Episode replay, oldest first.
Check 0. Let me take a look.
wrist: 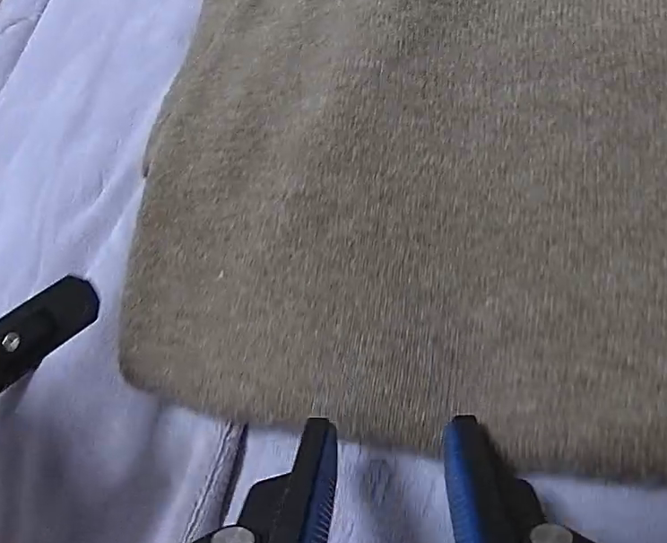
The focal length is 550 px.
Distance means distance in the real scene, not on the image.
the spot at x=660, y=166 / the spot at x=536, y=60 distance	4.3 centimetres.
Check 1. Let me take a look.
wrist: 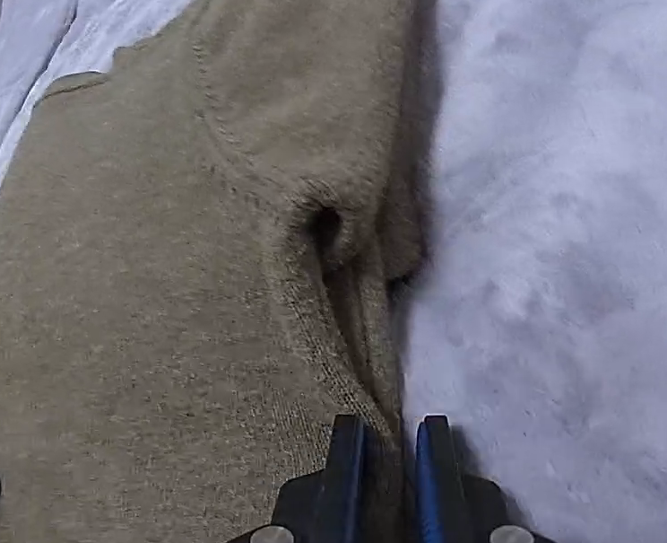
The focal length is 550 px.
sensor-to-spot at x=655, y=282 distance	9.8 centimetres.
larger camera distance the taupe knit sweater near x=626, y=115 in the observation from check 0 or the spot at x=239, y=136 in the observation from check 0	The spot at x=239, y=136 in the observation from check 0.
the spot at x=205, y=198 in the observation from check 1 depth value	15.8 centimetres.
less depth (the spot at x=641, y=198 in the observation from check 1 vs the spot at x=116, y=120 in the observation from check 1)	The spot at x=641, y=198 in the observation from check 1.
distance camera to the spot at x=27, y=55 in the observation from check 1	60.0 centimetres.
